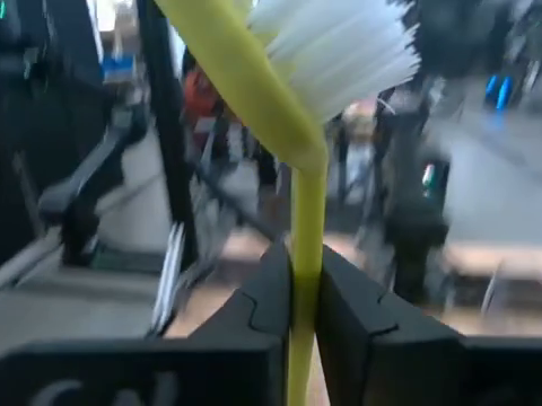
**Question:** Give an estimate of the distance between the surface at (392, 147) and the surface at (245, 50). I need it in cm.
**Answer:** Looks like 62.1 cm.

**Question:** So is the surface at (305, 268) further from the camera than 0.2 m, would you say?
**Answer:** No.

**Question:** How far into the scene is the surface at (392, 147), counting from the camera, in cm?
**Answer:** About 64.7 cm.

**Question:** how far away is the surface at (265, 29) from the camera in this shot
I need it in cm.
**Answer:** It's about 7.1 cm away.

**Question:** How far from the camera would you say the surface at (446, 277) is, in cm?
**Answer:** It's roughly 57.4 cm from the lens.

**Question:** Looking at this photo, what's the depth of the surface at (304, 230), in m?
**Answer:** I'd estimate 0.082 m.

